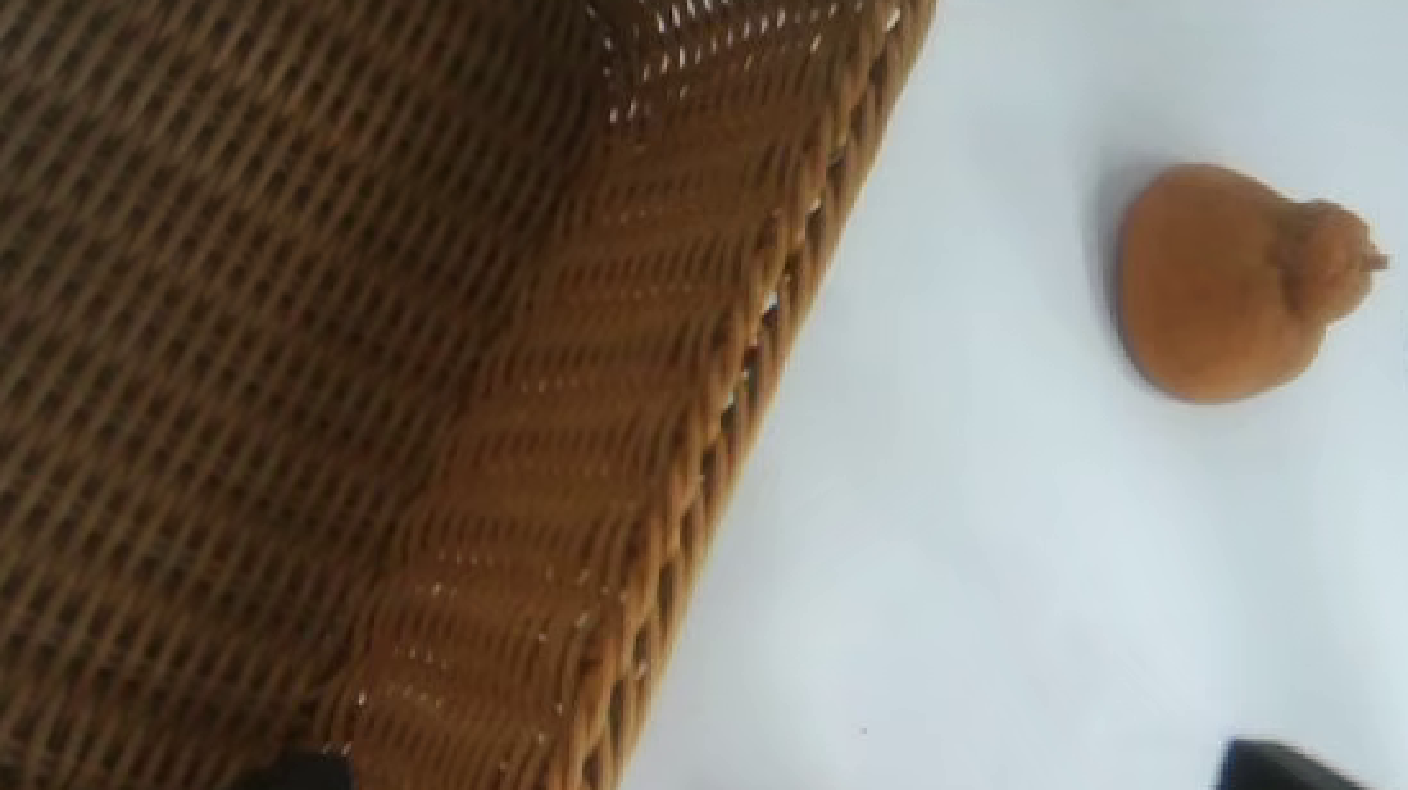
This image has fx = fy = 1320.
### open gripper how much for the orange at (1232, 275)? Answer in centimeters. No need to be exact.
The orange at (1232, 275): about 8 cm.

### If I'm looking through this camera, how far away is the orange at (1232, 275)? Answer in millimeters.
Maybe 439 mm.

